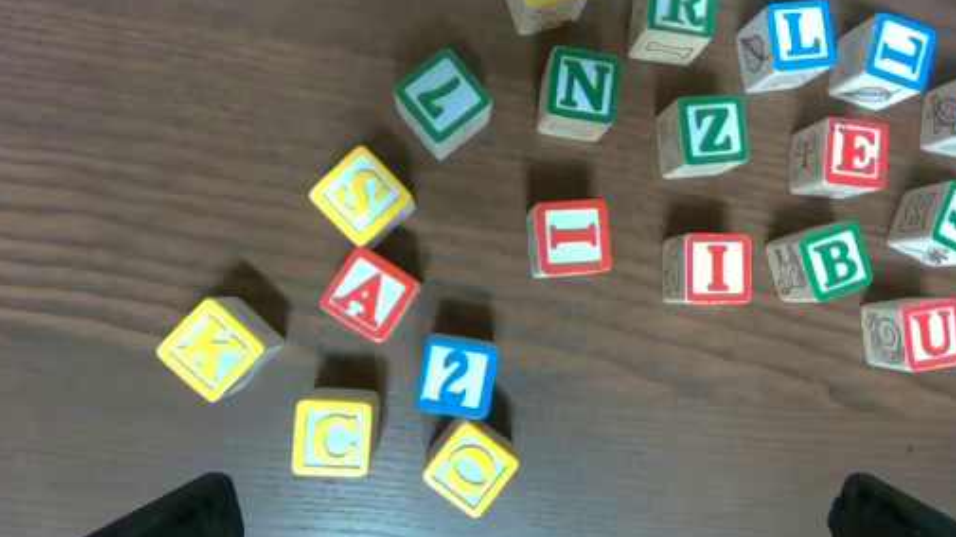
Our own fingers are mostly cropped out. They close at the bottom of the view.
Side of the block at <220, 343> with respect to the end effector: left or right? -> The block at <220, 343>? left.
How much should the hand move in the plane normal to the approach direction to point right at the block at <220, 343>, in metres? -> It's 0.121 metres to the left and 0.051 metres down in the gripper's frame.
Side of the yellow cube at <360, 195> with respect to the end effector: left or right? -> The yellow cube at <360, 195>? left.
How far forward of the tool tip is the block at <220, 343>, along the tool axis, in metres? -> Estimated 0.135 metres.
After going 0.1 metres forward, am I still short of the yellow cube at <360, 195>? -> yes
